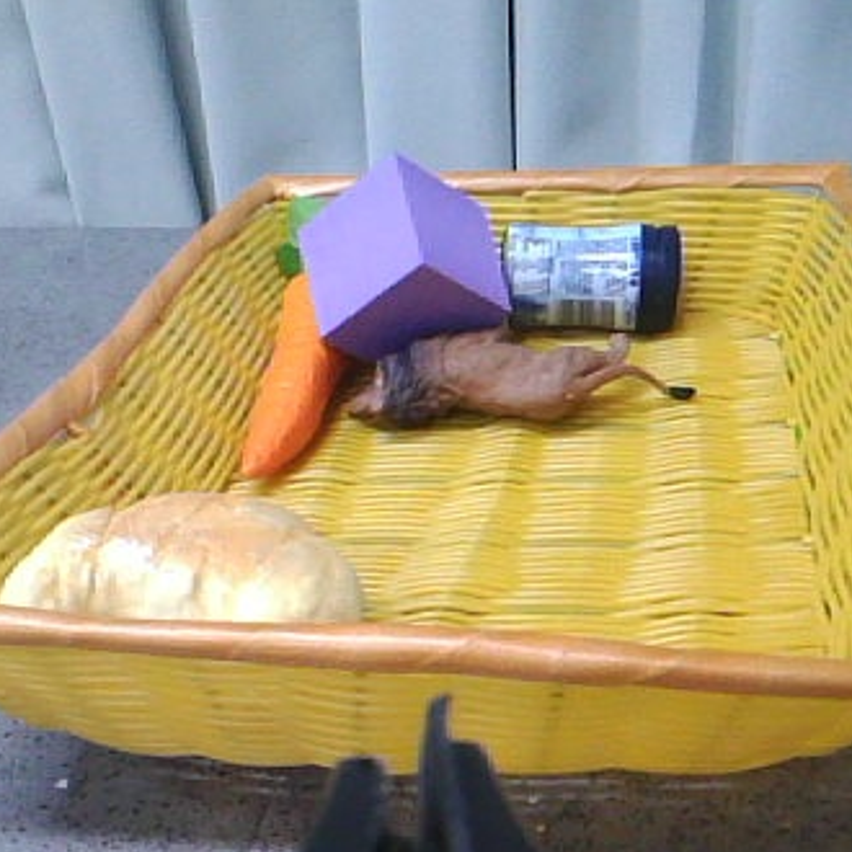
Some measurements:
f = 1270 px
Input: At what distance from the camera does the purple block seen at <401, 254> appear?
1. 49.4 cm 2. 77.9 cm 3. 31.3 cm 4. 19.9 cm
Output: 1.
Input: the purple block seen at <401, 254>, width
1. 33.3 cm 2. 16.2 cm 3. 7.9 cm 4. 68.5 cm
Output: 3.
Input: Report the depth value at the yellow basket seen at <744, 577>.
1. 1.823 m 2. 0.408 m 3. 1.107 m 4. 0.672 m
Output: 2.
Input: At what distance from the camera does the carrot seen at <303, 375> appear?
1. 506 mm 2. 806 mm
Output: 1.
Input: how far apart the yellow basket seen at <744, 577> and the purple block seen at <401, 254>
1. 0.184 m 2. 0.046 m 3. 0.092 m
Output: 1.
